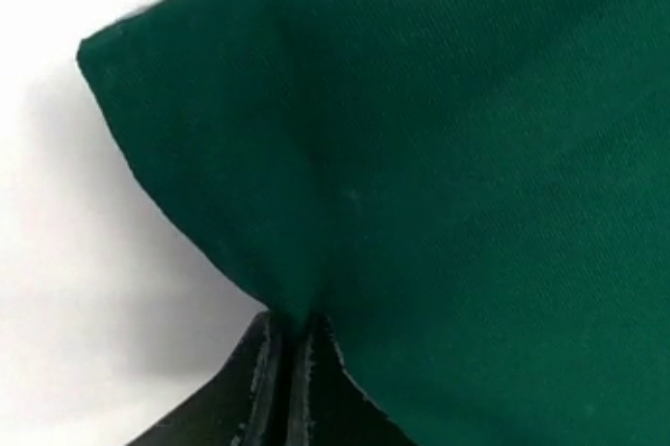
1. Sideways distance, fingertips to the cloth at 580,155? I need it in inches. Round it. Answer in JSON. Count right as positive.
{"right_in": 2}
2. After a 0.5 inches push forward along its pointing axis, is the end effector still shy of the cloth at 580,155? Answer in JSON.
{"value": true}
